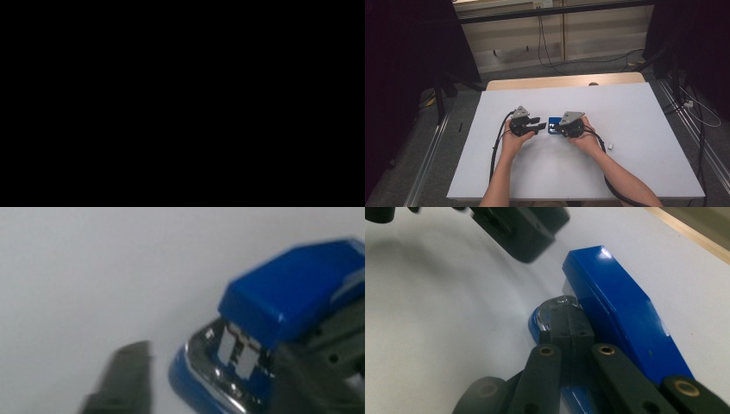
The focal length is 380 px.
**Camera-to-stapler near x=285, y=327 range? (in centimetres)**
approx. 11.8 cm

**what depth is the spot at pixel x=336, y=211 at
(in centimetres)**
approx. 29.9 cm

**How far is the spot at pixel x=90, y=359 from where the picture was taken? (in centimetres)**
approx. 16.8 cm

